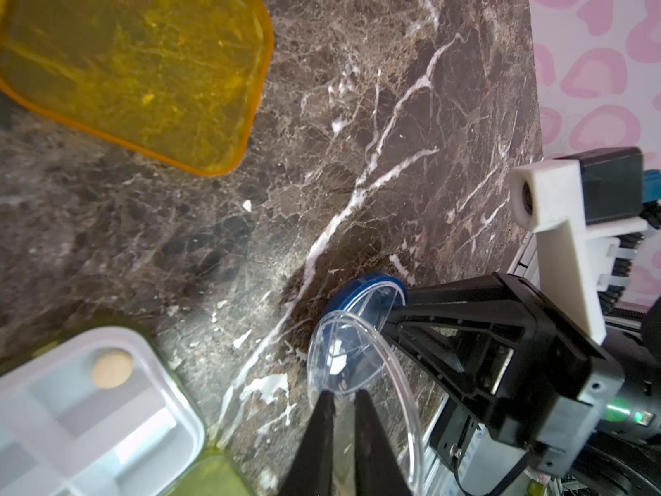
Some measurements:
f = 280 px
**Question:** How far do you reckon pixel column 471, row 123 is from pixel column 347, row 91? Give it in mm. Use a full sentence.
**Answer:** From pixel column 471, row 123 to pixel column 347, row 91 it is 146 mm.

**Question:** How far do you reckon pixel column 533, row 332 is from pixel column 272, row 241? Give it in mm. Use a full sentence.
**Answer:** From pixel column 533, row 332 to pixel column 272, row 241 it is 137 mm.

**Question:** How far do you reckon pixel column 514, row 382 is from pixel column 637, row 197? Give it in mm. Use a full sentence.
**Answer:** From pixel column 514, row 382 to pixel column 637, row 197 it is 101 mm.

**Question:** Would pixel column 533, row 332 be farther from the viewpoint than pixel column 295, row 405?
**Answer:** Nope.

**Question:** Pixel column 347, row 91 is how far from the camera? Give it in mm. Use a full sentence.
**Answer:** Seen from the camera, pixel column 347, row 91 lies at a depth of 156 mm.

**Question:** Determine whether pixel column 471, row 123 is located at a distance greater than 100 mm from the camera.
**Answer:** Yep.

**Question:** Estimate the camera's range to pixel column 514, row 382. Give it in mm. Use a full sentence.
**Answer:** Pixel column 514, row 382 has a depth from the camera of 142 mm.

